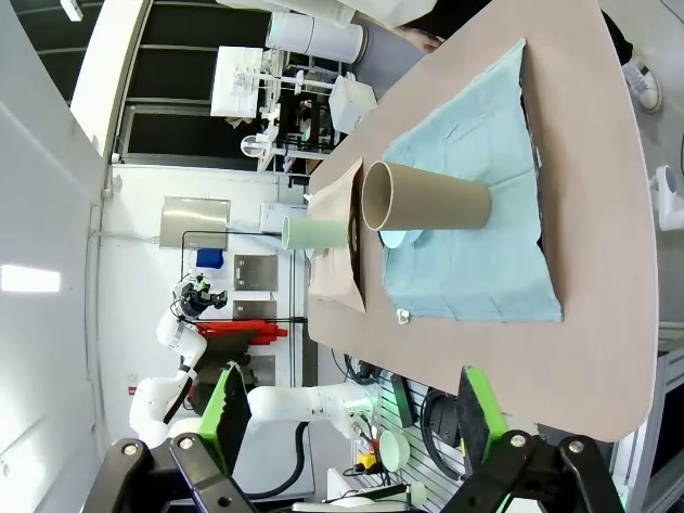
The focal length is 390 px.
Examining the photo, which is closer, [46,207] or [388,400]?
[388,400]

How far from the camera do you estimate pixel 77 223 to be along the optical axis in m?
3.35

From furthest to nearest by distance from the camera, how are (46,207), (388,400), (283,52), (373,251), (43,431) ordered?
(283,52), (46,207), (43,431), (388,400), (373,251)

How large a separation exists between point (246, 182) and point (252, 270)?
40.15 inches

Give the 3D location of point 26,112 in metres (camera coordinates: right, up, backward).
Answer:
(-2.324, 1.076, -2.084)

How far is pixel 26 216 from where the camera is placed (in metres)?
2.31

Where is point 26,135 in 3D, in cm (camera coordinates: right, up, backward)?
(-235.9, 92.2, -216.1)

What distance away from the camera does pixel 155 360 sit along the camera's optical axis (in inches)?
157.66

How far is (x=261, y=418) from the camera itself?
104.1cm

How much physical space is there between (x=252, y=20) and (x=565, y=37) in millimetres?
5219

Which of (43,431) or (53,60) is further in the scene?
(53,60)

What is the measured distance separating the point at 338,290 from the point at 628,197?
0.76 meters

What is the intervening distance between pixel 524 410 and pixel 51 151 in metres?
3.65

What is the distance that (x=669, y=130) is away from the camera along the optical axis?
0.86 meters

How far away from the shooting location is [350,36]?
9.878 feet

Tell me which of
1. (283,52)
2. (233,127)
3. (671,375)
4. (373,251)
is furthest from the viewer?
(233,127)

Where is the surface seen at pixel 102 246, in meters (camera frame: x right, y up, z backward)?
(-2.722, 0.123, -3.903)

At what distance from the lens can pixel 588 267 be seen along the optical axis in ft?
1.17

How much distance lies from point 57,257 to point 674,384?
394.2 centimetres

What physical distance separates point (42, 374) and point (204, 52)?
13.275ft

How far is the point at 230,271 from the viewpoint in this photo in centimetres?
431.8

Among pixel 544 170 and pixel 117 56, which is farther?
pixel 117 56

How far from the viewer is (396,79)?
2.55m
